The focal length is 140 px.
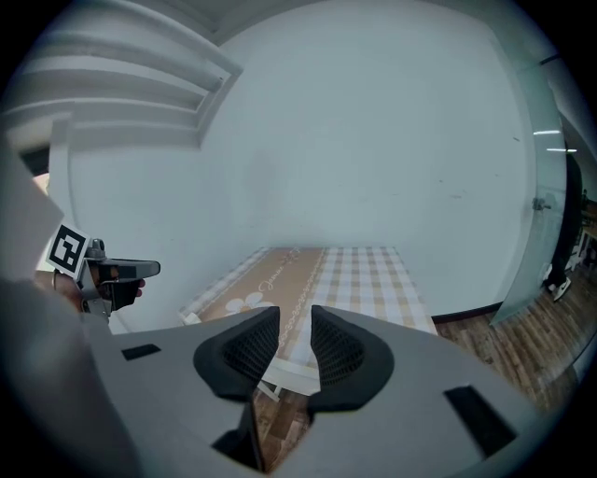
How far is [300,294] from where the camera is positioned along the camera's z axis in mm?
449

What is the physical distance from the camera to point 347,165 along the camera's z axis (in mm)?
656

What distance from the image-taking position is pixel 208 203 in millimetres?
1012

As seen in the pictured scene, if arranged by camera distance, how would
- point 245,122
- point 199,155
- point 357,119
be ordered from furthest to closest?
point 199,155, point 245,122, point 357,119

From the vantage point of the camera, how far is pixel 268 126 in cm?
69.6

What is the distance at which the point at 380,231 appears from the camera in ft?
2.33

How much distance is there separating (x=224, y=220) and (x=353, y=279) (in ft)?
3.30

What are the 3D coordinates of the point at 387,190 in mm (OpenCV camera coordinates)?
(454, -239, 634)

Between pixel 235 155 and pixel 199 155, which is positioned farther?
pixel 199 155

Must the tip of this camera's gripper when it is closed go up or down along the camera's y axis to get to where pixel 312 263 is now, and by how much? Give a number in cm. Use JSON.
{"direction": "down", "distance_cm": 6.2}

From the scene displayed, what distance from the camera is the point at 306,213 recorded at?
0.81 m

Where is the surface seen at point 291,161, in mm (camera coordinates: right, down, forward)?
(-38, -423, 735)

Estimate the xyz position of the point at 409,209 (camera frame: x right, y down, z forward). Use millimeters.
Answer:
(584, -148, 624)

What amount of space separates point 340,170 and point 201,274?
3.822 ft

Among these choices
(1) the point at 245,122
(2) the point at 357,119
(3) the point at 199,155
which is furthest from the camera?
(3) the point at 199,155

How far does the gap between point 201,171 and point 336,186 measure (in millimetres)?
1023

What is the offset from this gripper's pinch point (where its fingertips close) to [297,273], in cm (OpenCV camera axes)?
(0.2, 9.1, 46.5)

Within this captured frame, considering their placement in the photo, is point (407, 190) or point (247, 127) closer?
point (407, 190)

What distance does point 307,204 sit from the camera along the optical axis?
2.596 ft

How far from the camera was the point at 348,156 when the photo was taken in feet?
2.09

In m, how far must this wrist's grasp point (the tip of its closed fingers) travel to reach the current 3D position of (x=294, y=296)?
0.36

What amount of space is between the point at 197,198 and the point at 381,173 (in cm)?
121.9

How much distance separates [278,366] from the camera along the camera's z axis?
0.24m

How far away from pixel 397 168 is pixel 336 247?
0.52 meters

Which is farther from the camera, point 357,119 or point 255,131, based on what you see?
point 255,131

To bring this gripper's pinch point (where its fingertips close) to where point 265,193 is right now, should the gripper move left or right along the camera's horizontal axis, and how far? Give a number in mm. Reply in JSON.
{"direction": "left", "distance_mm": 198}

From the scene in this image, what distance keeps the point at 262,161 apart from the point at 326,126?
0.42m
